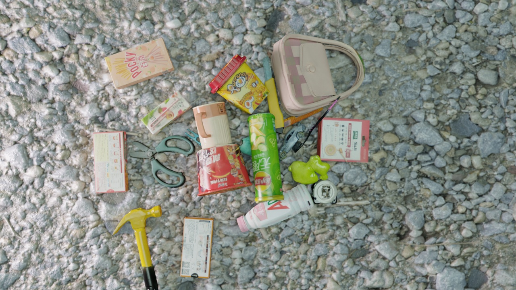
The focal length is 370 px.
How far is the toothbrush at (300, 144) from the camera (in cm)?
95.0
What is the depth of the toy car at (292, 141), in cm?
95.9
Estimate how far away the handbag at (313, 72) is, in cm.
94.7
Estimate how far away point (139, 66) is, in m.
0.941
